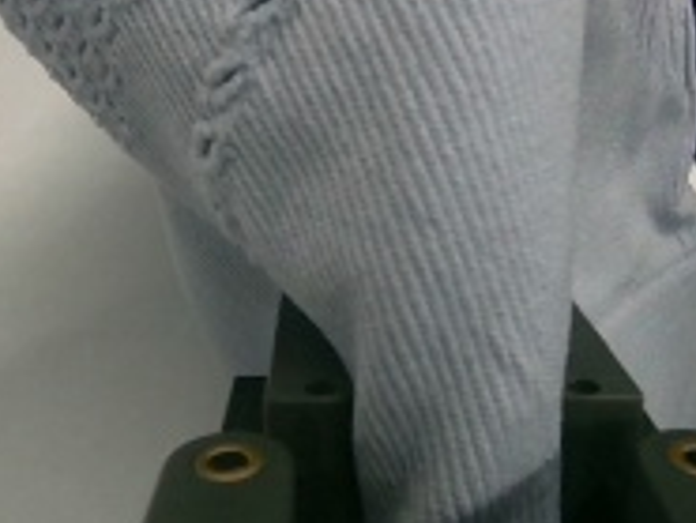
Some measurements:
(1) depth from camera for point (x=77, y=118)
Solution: It's 197 millimeters away.
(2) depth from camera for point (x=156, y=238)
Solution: It's 192 millimeters away.
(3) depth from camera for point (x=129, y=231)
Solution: It's 188 millimeters away.
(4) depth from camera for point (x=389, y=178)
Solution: It's 73 millimeters away.
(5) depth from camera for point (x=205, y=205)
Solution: It's 85 millimeters away.
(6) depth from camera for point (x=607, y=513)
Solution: It's 80 millimeters away.
